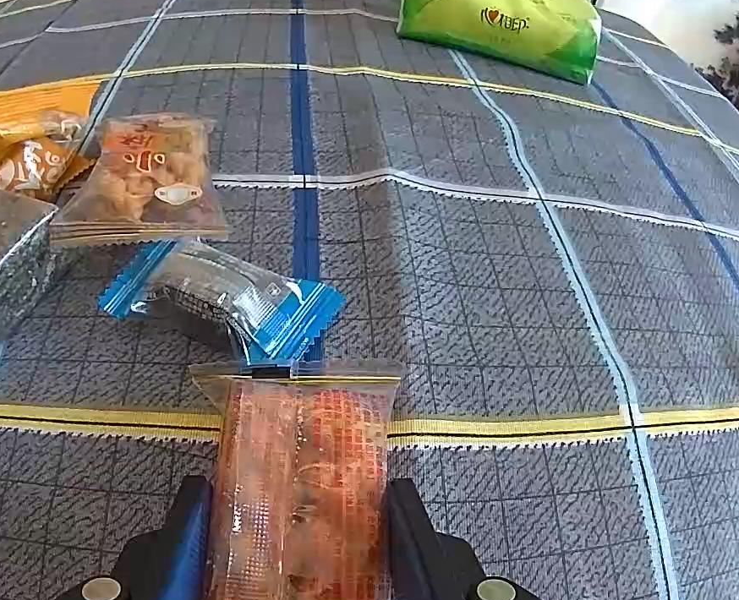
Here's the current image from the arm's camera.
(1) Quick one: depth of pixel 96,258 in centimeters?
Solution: About 16.7 centimeters.
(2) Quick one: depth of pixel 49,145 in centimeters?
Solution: About 17.3 centimeters.
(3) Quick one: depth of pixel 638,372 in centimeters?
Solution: About 16.4 centimeters.
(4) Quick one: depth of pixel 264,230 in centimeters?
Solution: About 18.4 centimeters.
